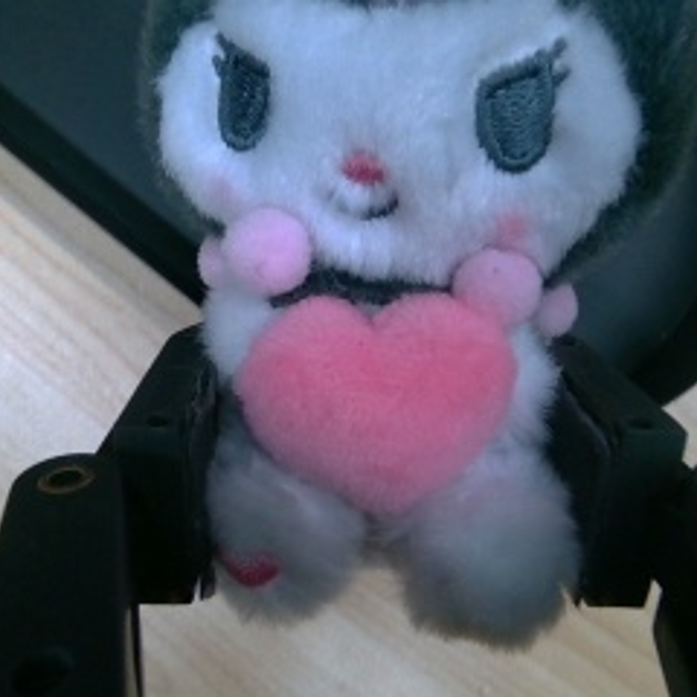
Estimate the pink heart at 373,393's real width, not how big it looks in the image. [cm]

2.4cm

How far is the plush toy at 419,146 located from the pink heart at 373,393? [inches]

1.0in

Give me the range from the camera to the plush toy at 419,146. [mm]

61mm

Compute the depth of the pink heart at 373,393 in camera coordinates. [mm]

60mm

